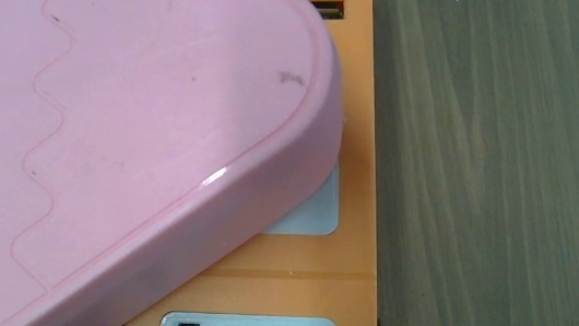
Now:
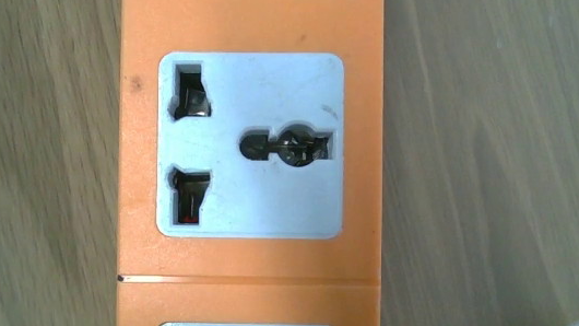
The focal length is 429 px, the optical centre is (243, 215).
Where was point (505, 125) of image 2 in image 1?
out of view
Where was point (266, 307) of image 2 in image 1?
moved
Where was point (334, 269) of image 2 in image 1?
moved
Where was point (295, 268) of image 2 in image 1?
moved
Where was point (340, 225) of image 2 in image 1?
moved
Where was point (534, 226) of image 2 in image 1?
out of view
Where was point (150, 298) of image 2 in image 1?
moved
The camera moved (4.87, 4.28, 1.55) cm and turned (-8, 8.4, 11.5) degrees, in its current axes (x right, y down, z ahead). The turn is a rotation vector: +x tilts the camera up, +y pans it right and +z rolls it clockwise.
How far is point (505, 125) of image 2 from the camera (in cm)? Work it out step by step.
In image 1: out of view, so can't triangulate
Estimated depth ≈ 15.6 cm
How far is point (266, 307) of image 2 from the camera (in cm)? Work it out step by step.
In image 1: it moved, so can't triangulate
Estimated depth ≈ 7.6 cm
